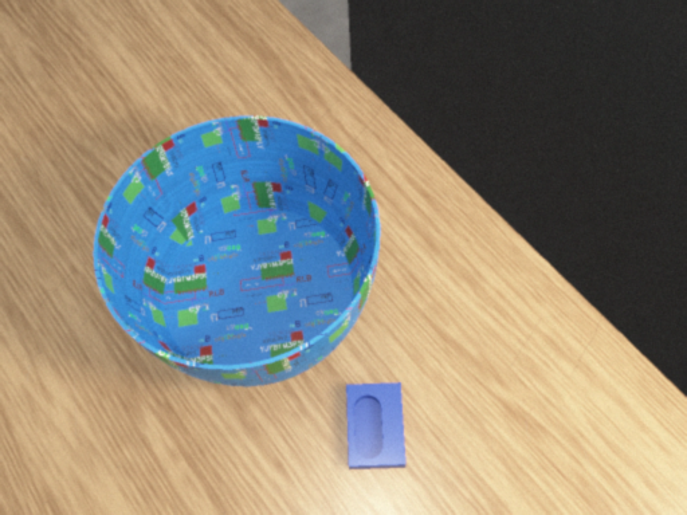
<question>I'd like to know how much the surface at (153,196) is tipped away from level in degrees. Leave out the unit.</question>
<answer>81</answer>
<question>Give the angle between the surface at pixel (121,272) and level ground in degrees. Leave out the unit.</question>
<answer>81</answer>
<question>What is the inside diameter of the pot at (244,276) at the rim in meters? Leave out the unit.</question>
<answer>0.225</answer>
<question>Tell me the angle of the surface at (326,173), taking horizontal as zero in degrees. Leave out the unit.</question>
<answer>81</answer>
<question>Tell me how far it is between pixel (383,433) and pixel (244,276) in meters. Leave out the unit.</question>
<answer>0.201</answer>
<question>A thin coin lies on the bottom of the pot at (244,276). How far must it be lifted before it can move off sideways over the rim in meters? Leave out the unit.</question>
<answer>0.117</answer>
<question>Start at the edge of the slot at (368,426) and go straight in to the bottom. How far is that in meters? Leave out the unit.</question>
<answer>0.009</answer>
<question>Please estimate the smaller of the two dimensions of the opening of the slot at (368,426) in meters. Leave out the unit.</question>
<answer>0.024</answer>
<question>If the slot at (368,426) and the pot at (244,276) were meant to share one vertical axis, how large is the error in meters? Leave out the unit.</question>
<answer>0.168</answer>
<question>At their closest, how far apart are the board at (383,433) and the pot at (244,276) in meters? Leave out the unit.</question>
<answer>0.030</answer>
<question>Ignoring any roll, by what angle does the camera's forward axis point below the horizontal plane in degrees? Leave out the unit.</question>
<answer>63</answer>
